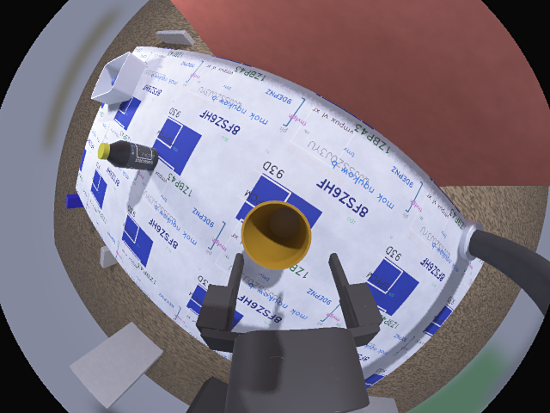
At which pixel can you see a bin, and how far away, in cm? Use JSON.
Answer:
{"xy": [123, 81], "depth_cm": 28.6}

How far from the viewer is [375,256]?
0.28 m

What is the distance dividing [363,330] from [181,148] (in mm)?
388

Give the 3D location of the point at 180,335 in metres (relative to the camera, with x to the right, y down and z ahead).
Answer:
(-1.044, 1.412, 1.450)

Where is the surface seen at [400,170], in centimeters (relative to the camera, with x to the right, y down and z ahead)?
(22.0, -6.2, 26.0)

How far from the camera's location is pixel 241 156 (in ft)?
0.99

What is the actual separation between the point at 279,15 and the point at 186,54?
0.28 metres

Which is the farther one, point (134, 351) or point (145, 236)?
point (134, 351)

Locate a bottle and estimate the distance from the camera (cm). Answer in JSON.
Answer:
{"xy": [129, 155], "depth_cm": 25.0}

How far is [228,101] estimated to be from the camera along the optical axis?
0.30m

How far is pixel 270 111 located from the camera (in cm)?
28.9

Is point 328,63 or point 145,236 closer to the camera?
point 145,236

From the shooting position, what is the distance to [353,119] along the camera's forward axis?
0.876 ft

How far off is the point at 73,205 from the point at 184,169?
70.53 inches

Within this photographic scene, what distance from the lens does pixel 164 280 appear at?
355mm

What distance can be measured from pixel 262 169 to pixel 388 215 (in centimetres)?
23.2

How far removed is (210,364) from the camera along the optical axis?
1.43 metres

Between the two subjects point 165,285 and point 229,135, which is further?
point 165,285

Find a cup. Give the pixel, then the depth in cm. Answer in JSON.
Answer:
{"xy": [276, 235], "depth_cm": 29.9}

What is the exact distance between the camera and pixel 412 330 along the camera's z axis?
0.27m
